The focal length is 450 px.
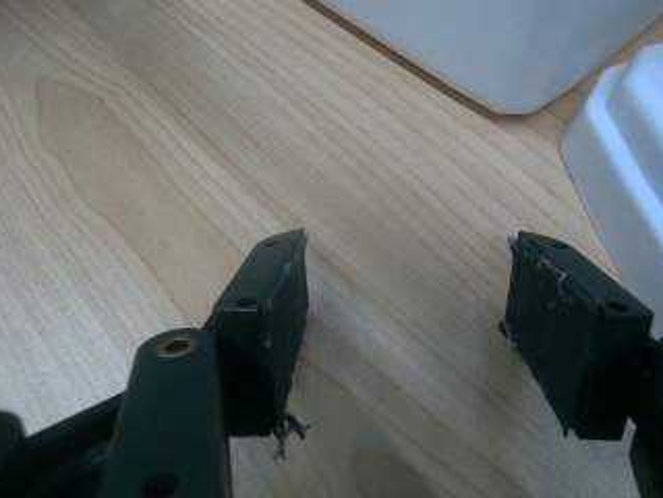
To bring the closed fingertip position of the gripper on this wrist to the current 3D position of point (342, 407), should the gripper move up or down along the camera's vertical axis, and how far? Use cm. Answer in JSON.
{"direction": "down", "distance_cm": 2.6}

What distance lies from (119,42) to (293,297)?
0.136m

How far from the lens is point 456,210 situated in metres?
0.122

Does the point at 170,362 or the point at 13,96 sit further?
the point at 13,96

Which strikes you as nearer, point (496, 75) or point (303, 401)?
point (303, 401)

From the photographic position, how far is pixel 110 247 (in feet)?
0.399

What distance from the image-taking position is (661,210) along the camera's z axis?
0.097 metres

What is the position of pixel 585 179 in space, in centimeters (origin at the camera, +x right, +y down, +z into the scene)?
(7.0, -1.9, 11.9)

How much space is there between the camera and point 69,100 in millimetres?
152

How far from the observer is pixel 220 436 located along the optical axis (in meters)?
0.053

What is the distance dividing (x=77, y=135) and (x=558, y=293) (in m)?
0.142

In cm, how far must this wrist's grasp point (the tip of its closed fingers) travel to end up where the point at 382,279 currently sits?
0.4

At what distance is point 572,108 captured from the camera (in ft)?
0.455

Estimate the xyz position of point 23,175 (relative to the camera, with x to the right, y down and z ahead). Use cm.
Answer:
(-8.9, -2.1, 13.6)

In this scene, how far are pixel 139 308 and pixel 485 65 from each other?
0.111 metres

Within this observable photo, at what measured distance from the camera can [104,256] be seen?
0.120m

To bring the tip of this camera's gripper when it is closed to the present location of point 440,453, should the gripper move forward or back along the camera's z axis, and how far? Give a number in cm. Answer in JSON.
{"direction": "back", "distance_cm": 2.0}

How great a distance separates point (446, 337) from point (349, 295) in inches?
1.00

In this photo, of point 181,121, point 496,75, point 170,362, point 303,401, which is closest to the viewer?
point 170,362

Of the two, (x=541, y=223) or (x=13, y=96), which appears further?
(x=13, y=96)

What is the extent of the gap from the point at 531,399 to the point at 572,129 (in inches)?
2.99

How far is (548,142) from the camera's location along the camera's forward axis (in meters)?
0.132

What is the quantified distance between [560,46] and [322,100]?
0.071 metres

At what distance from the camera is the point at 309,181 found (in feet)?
0.424

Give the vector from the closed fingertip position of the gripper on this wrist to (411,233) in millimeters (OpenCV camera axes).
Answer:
(4, -13, 7)

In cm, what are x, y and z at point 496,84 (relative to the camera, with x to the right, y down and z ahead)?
(4.7, -4.7, 12.4)

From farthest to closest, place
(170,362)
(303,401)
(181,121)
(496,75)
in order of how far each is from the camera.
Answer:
1. (181,121)
2. (496,75)
3. (303,401)
4. (170,362)
